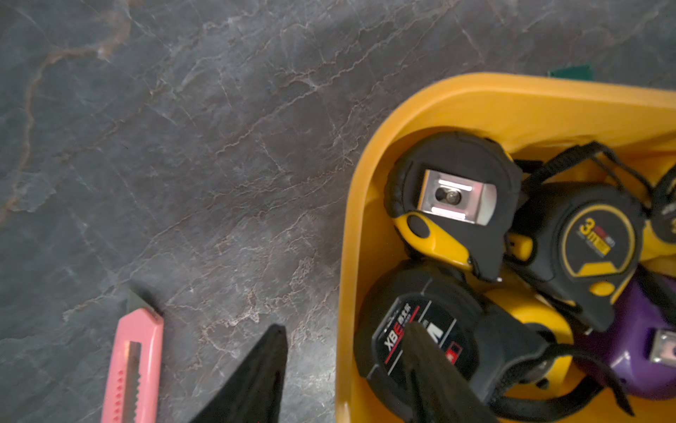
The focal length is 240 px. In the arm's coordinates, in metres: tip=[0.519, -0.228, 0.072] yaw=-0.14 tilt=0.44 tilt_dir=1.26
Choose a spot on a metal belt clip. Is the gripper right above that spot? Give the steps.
Metal belt clip: at (454, 197)
Going straight down, the gripper lands at: (340, 340)
Offset right in the image ≈ 0.055 m
Offset up in the image ≈ 0.053 m
Image right, in the arm's axes = (cos(yaw), sin(yaw)) = (cos(-0.14), sin(-0.14)) = (0.990, -0.140)
Image up, in the arm's axes = (-sin(yaw), cos(yaw)) = (0.140, 0.990)
Move = offset right × image right + offset up × image up = 0.055 × (0.990, -0.140) + 0.053 × (0.140, 0.990) = (0.062, 0.045) m
New position = tip + move = (0.519, -0.228) + (0.062, 0.045) = (0.581, -0.183) m
Length of the move = √(0.062² + 0.045²) = 0.077 m
Lined up (within 0.02 m)? 0.077 ≥ 0.02, so no
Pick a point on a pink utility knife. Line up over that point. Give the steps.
Pink utility knife: at (132, 386)
Going straight down, the gripper lands at: (340, 340)
Offset right in the image ≈ -0.117 m
Offset up in the image ≈ -0.049 m
Image right, in the arm's axes = (cos(yaw), sin(yaw)) = (cos(-0.14), sin(-0.14)) = (0.990, -0.140)
Image up, in the arm's axes = (-sin(yaw), cos(yaw)) = (0.140, 0.990)
Move = offset right × image right + offset up × image up = -0.117 × (0.990, -0.140) + (-0.049) × (0.140, 0.990) = (-0.123, -0.032) m
New position = tip + move = (0.519, -0.228) + (-0.123, -0.032) = (0.396, -0.260) m
Length of the move = √((-0.123)² + (-0.032)²) = 0.127 m
Already lined up (within 0.02 m)? 0.127 ≥ 0.02, so no
